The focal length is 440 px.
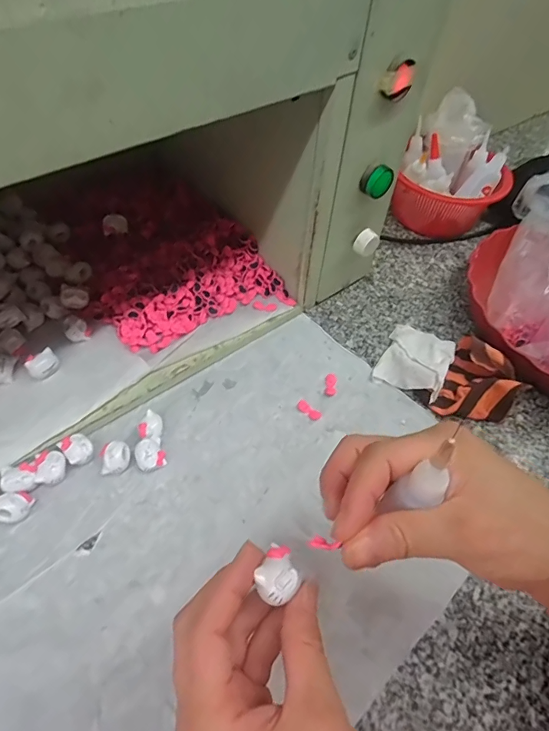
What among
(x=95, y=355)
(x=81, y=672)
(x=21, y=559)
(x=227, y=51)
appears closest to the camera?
(x=227, y=51)

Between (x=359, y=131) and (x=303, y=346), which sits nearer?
(x=359, y=131)

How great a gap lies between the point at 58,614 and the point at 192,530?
4.06 inches

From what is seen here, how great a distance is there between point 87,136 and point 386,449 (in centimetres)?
21.1

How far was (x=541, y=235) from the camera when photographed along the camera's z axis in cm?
49.0

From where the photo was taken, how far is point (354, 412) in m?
0.41

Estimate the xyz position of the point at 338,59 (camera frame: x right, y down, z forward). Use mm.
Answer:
(42, -200, 287)

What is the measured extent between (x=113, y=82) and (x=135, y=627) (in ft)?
1.08

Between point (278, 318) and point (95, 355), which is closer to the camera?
point (95, 355)

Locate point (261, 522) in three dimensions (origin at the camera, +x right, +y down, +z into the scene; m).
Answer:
(-0.010, 0.124, 0.345)

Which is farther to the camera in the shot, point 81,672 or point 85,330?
point 85,330

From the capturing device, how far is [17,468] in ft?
1.13

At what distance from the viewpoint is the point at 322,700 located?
0.18 metres

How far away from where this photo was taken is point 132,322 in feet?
1.40

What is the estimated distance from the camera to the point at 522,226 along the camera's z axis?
50.0cm

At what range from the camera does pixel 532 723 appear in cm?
28.5

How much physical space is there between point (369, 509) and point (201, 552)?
18.4cm

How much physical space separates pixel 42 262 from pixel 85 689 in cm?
38.3

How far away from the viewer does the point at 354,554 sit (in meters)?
0.19

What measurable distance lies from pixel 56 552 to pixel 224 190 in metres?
0.39

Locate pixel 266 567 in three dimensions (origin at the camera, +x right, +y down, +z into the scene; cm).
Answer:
(-0.4, 9.7, 21.2)

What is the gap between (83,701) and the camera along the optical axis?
10.80 inches

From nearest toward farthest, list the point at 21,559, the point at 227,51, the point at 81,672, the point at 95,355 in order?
the point at 227,51, the point at 81,672, the point at 21,559, the point at 95,355
